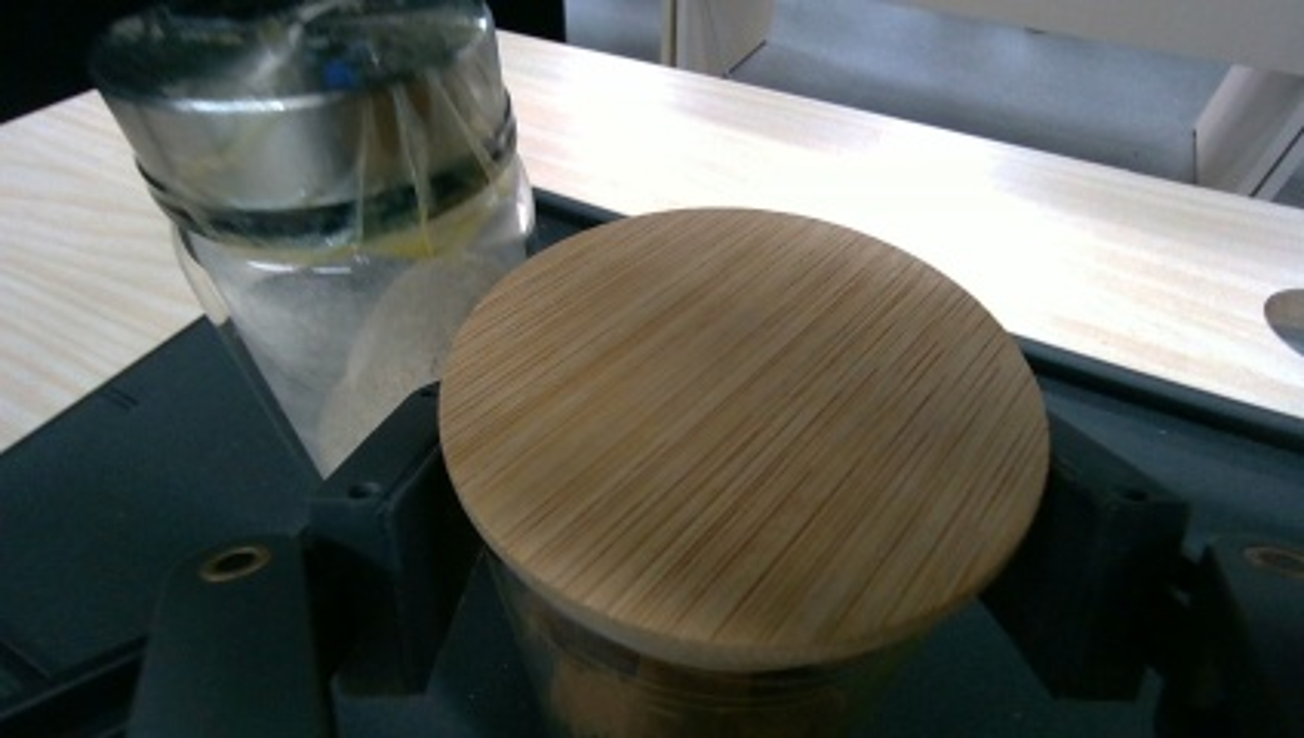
Tell me how wide the round bamboo lid @ (x=745, y=422) is.
I'd say 6.6 centimetres.

From this vantage point, how far off is the round bamboo lid @ (x=745, y=422)?
7.2 centimetres from the camera.

